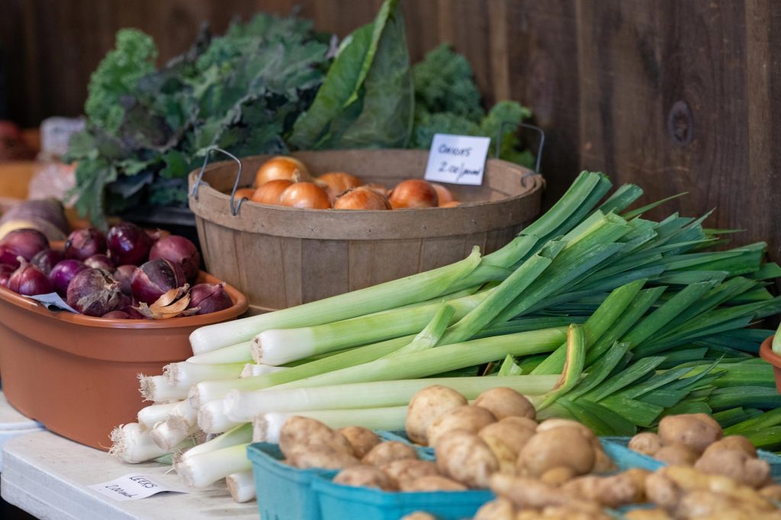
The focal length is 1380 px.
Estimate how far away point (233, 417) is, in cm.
154.0
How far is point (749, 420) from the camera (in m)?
1.676
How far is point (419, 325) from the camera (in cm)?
169.7
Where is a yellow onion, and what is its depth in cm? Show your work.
Pixel: (361, 200)
Endpoints: (336, 200), (387, 200)
Span in the image = 387 − 336 = 51 px
True span ≈ 6.9 cm
Distance from the camera = focal length × true span ÷ span in the image = 1380 × 6.9 ÷ 51 = 186.7 cm
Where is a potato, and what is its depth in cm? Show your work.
Pixel: (736, 467)
Endpoints: (700, 458), (769, 475)
Span in the image = √((769 − 700)² + (475 − 458)²) = 71 px
True span ≈ 6.9 cm
Distance from the camera = focal length × true span ÷ span in the image = 1380 × 6.9 ÷ 71 = 134.1 cm
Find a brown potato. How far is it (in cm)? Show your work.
Pixel: (459, 422)
Endpoints: (425, 431), (490, 412)
Span in the image = √((490 − 425)² + (431 − 412)²) = 68 px
True span ≈ 7.0 cm
Distance from the camera = focal length × true span ÷ span in the image = 1380 × 7.0 ÷ 68 = 142.1 cm
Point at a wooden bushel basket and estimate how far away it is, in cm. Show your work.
Pixel: (351, 237)
Endpoints: (201, 244), (539, 206)
Span in the image = √((539 − 201)² + (244 − 206)²) = 340 px
True span ≈ 44.6 cm
Distance from the camera = focal length × true span ÷ span in the image = 1380 × 44.6 ÷ 340 = 181.0 cm
